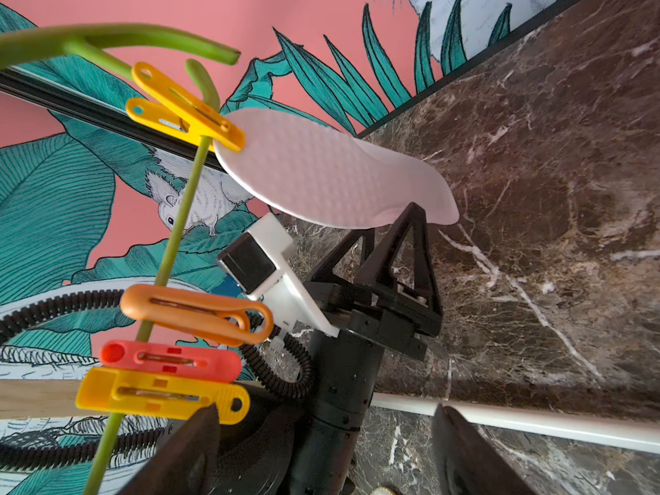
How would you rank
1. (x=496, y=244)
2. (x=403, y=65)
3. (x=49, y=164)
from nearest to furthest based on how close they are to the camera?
(x=496, y=244)
(x=403, y=65)
(x=49, y=164)

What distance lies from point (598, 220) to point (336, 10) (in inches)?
12.42

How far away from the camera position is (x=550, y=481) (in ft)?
0.652

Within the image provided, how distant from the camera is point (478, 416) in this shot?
0.731 ft

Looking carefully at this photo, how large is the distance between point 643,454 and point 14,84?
2.868ft

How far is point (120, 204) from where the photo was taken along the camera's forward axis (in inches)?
22.65

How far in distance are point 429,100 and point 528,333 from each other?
272 mm

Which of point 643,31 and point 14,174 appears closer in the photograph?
point 643,31

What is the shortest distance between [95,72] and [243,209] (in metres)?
0.348

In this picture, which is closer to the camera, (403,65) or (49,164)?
(403,65)

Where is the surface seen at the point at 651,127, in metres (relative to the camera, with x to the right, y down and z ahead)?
(0.210, -0.073, 0.198)

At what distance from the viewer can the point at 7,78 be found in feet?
1.587

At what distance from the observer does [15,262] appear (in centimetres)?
48.1

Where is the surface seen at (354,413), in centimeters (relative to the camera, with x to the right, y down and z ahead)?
(1.5, 9.6, 17.8)

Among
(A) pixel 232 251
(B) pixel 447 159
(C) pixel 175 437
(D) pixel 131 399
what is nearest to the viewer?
(C) pixel 175 437

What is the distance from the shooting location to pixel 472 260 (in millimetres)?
278

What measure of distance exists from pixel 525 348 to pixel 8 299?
2.422 feet

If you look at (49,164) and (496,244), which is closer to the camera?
(496,244)

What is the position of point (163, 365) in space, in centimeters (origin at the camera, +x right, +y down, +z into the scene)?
(-6.3, 4.2, 10.7)

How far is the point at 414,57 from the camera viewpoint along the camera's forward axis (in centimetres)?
36.9

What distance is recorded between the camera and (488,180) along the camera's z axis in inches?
11.16

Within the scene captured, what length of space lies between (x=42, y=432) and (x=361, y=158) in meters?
0.691

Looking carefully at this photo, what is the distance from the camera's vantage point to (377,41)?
356 mm
